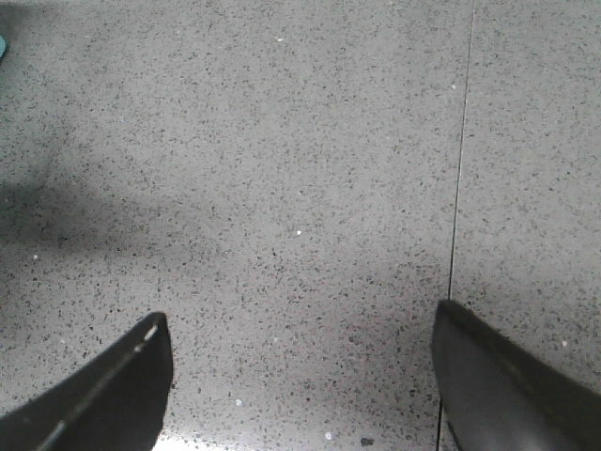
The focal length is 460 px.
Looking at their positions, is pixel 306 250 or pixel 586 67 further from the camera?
pixel 586 67

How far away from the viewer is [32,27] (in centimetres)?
44.9

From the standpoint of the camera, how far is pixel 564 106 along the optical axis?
0.338m

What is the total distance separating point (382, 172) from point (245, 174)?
103 mm

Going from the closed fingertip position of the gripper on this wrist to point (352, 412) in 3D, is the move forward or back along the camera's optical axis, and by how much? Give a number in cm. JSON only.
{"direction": "forward", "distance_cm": 16.5}

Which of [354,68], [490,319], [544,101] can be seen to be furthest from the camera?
[354,68]

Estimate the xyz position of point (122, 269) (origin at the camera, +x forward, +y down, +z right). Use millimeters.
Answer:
(339, 40, -128)

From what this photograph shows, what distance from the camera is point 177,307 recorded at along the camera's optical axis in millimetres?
321

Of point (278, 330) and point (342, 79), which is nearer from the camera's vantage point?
point (278, 330)

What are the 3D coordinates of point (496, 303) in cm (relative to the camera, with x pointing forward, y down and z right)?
(29.3, 5.6, 12.5)

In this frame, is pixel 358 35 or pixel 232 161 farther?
pixel 358 35

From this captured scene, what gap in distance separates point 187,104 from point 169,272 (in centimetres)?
14.5

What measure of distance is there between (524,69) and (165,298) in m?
0.315

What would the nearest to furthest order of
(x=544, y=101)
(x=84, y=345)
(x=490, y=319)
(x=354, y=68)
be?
1. (x=490, y=319)
2. (x=84, y=345)
3. (x=544, y=101)
4. (x=354, y=68)

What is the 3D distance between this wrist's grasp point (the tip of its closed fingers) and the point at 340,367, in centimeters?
18.8

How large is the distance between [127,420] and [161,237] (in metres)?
0.268

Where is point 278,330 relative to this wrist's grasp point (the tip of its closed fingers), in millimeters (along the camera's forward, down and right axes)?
(189, 44, -16)

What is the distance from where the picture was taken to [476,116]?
345 millimetres

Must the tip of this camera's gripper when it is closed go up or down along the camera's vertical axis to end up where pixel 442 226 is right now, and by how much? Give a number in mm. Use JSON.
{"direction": "up", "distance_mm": 24}

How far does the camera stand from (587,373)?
0.271 m

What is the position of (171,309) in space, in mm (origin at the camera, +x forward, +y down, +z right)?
(322, 66, -88)

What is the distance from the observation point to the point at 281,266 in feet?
1.057

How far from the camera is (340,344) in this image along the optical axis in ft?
0.974

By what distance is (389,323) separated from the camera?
29.7 centimetres

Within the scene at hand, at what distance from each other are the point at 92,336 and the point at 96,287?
1.39 inches

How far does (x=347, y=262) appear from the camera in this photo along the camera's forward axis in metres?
0.317

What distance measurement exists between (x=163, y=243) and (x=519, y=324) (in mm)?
246
